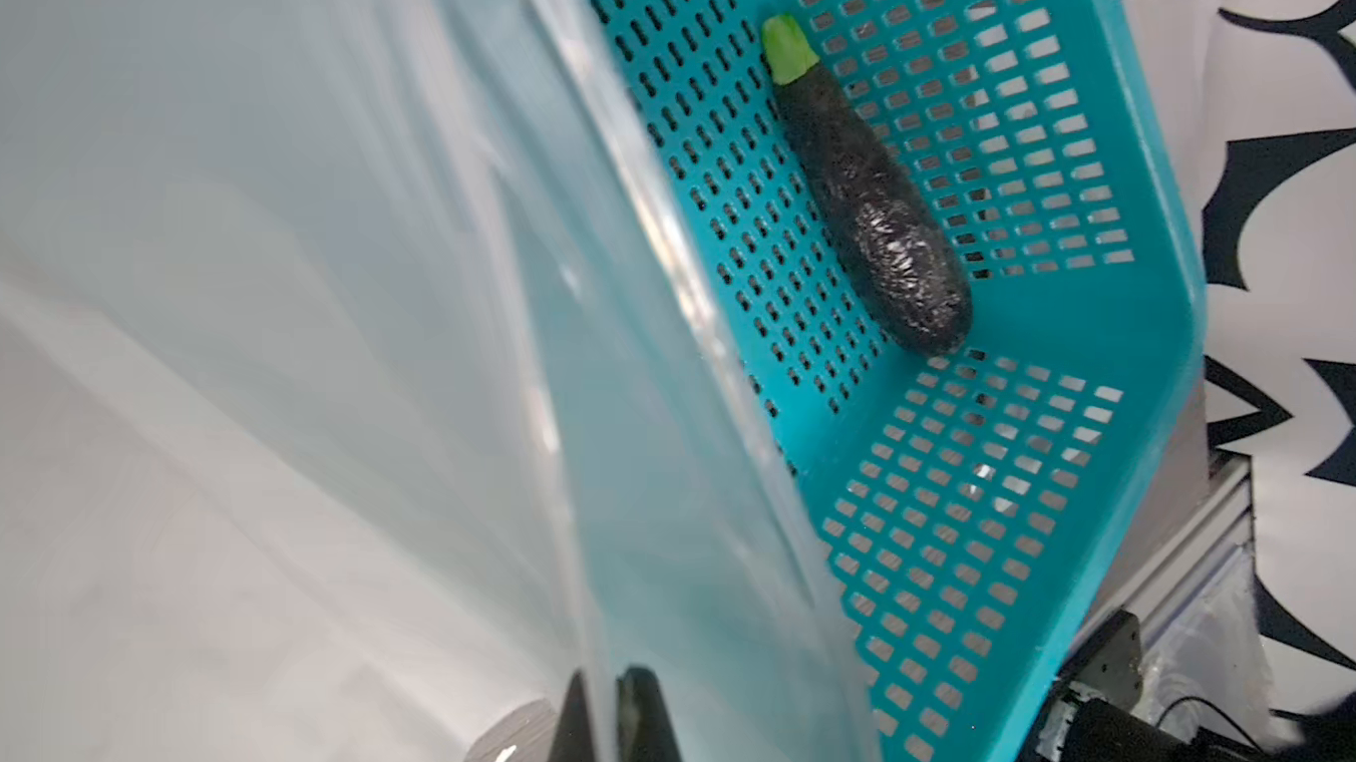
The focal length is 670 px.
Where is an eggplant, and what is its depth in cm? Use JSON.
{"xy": [887, 233], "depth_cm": 27.6}
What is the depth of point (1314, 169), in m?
0.465
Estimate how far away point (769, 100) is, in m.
0.282
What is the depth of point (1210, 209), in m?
0.520
